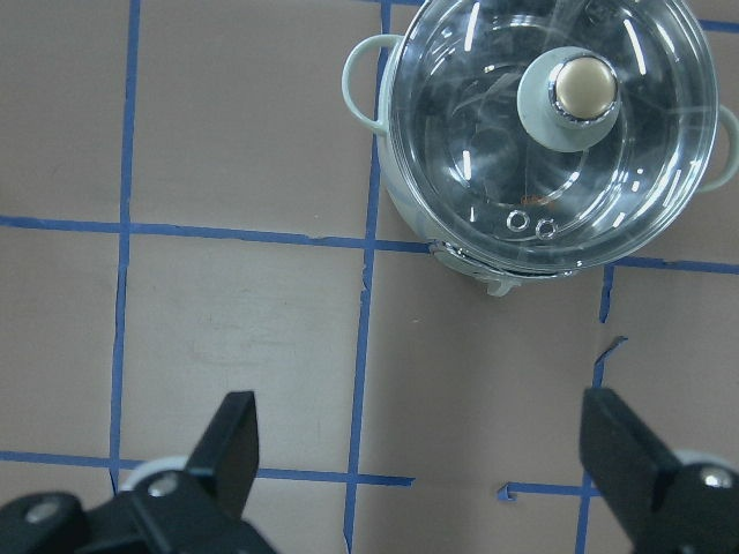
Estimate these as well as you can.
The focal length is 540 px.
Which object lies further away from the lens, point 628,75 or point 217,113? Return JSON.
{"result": "point 217,113"}
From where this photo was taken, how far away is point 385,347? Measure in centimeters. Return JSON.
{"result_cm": 52.8}
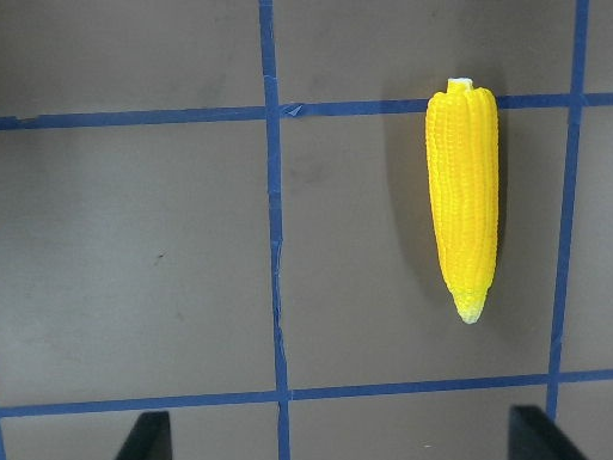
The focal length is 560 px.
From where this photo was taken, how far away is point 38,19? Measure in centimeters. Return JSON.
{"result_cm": 38.9}
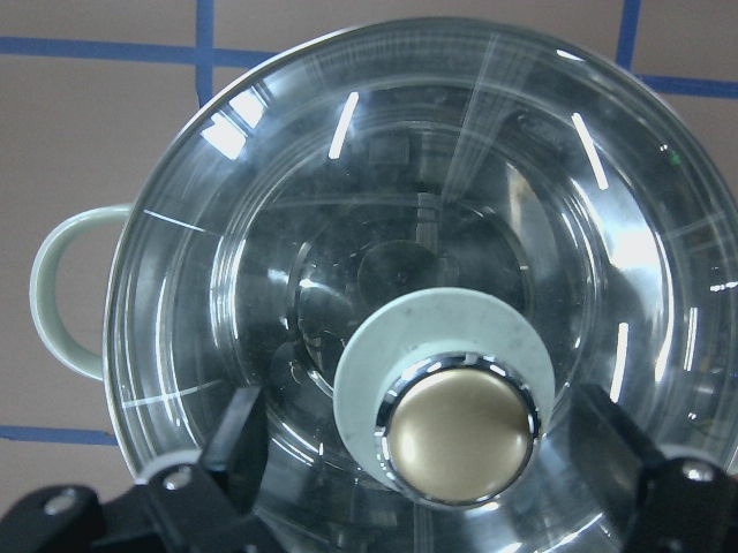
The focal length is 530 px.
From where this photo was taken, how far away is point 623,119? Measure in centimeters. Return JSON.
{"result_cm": 17.6}
